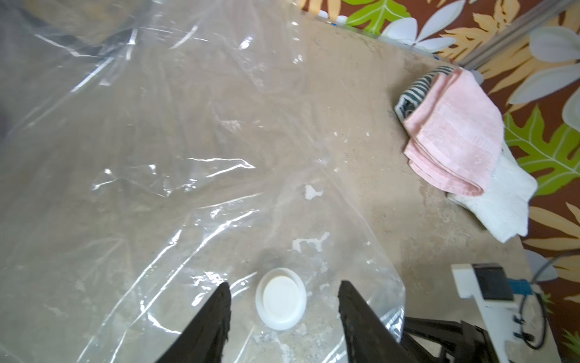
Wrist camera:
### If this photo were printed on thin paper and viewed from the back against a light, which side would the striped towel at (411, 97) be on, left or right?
left

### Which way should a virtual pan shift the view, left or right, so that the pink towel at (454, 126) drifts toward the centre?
right

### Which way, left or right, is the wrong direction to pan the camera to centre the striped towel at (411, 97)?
left

